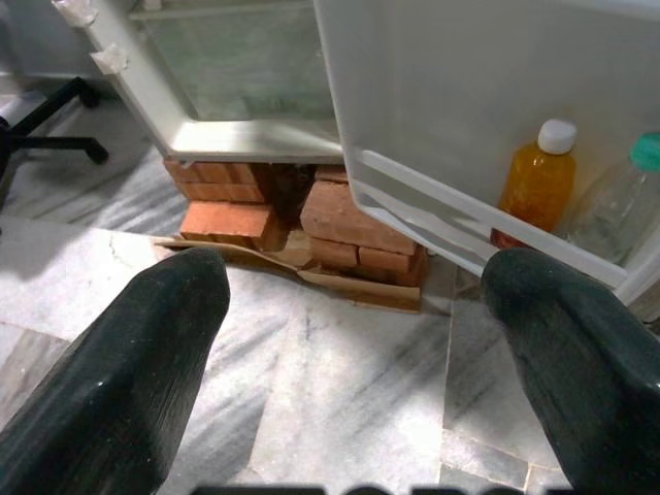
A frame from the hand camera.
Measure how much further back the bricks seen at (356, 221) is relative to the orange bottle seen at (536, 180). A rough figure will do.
The range offset of the bricks seen at (356, 221) beyond the orange bottle seen at (536, 180) is 33 centimetres.

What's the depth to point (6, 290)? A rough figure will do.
The z-distance from the camera to point (6, 290) is 103 centimetres.

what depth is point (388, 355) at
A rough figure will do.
Point (388, 355) is at a depth of 78 centimetres.

